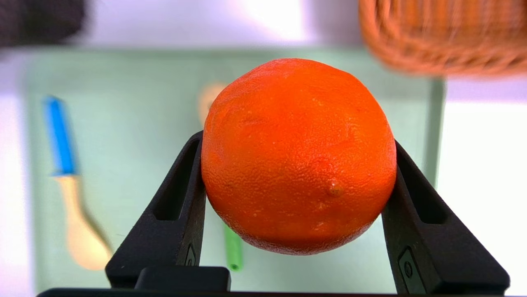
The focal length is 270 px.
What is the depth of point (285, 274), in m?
0.254
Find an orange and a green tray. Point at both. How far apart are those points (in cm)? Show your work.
Orange: at (299, 160), depth ~ 6.8 cm
Green tray: at (129, 91), depth ~ 25.5 cm
Difference across the image ~ 15.2 cm
Depth difference = 25.5 - 6.8 = 18.7 cm
Straight-line distance = sqrt(difference across the image**2 + depth difference**2) = sqrt(15.2**2 + 18.7**2) = 24.1 cm
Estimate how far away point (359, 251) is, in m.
0.244
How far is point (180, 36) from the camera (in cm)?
24.8
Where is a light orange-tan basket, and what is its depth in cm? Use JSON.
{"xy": [427, 44], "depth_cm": 14.8}
